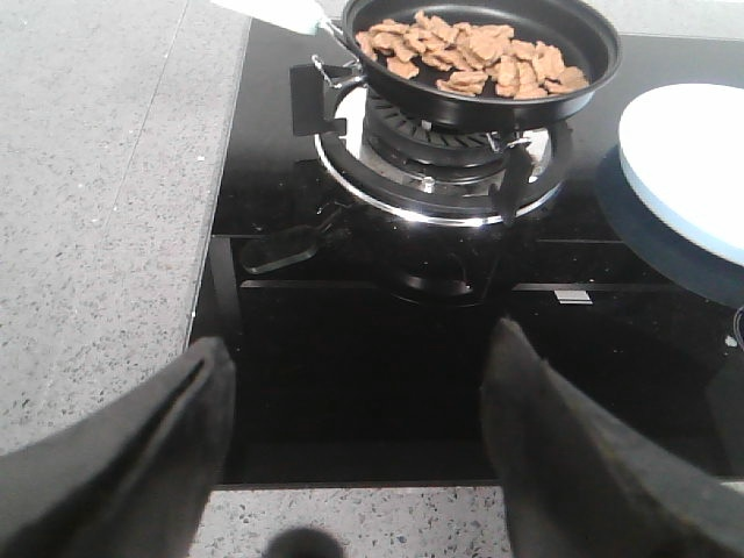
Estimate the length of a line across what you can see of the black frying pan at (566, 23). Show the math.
Real size: about 14.3 cm
Opposite edges: (363, 66), (617, 66)
Size in pixels = 617 - 363 = 254 px
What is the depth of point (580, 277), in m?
0.332
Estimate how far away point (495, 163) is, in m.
0.359
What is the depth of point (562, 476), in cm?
8.6
